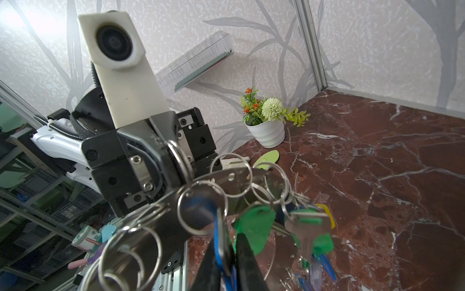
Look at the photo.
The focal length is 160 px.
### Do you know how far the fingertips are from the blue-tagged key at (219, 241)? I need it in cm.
2.7 cm

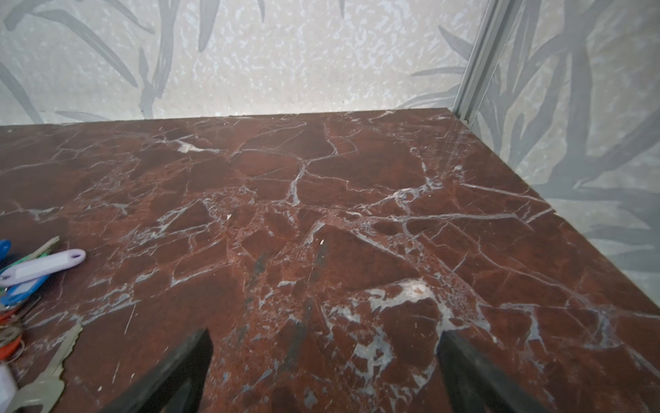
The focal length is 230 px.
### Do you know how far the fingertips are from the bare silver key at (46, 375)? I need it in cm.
18.9 cm

